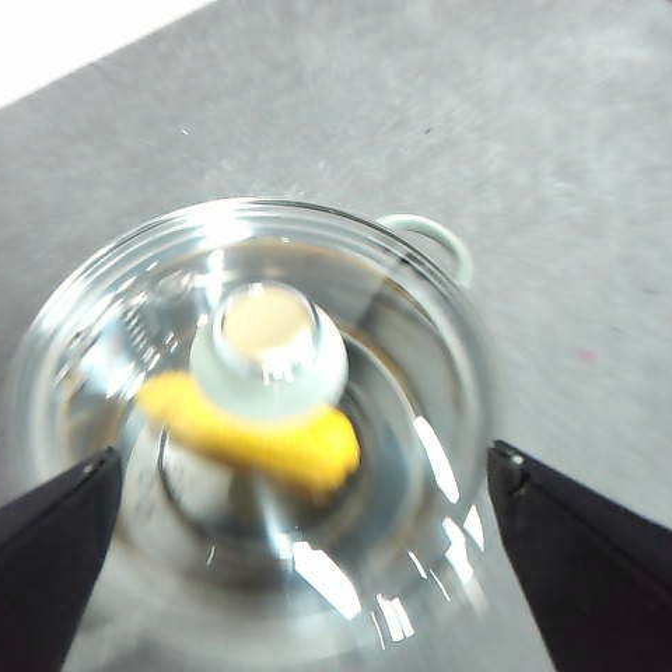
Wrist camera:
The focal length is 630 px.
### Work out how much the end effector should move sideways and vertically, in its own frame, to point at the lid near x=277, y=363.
It's 1.2 cm left and 3.5 cm down.

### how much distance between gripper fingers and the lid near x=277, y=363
Something like 14.2 cm.

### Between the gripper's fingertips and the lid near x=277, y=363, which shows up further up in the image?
The lid near x=277, y=363 is further up in the image.

